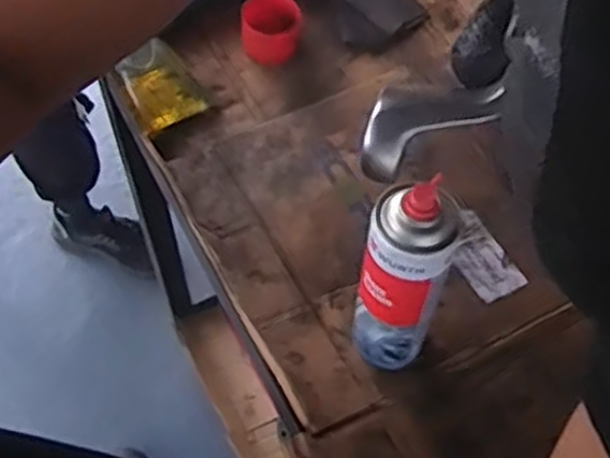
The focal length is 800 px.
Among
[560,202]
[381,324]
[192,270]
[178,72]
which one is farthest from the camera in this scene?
[192,270]

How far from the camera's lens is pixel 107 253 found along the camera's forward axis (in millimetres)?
1694

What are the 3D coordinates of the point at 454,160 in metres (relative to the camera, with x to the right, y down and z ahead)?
(0.161, -0.073, 0.864)

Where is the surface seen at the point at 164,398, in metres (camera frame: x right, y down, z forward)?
(-0.277, 0.335, 1.568)

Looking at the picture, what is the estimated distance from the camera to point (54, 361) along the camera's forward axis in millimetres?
1638

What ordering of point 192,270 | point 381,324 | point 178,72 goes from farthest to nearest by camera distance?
1. point 192,270
2. point 178,72
3. point 381,324

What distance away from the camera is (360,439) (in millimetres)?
693

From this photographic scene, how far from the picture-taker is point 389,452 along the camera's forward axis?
2.234 ft

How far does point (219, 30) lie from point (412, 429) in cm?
55.2

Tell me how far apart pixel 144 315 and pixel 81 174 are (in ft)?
1.042

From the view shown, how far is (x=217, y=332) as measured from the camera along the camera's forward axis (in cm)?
156.1

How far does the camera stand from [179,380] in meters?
1.579

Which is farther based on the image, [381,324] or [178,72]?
[178,72]

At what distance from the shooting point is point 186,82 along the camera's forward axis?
0.901 m

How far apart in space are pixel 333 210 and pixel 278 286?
0.332 feet

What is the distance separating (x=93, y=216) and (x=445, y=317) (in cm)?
109.5

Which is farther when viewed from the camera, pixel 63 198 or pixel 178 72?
pixel 63 198

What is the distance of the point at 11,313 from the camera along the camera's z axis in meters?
1.710

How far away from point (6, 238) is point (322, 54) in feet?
3.929

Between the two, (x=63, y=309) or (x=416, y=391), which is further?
(x=63, y=309)

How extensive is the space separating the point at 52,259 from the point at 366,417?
126.9 centimetres

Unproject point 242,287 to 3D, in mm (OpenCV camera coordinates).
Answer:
(-61, 57, 774)

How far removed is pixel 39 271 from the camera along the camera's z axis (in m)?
1.762
